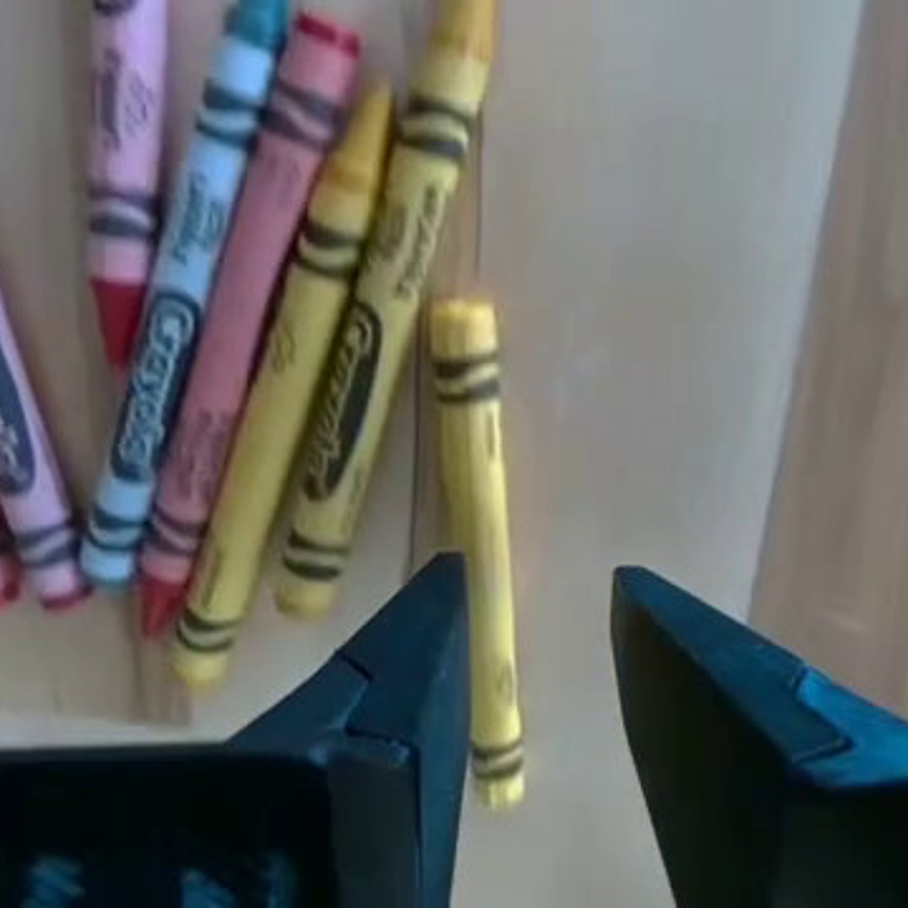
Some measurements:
The left/right gap between the gripper fingers and the red crayon at [303, 114] measures 0.03 meters left.
In image space, the end effector points at the yellow crayon at [450, 79] after moving up.
To aim directly at the red crayon at [303, 114], the end effector must shift, in its own camera frame, up.
With the gripper as reference, the yellow crayon at [450, 79] sits to the left.
The yellow crayon at [450, 79] lies at roughly 0.10 meters from the camera.
The z-distance from the camera to the red crayon at [303, 114] is 0.10 meters.
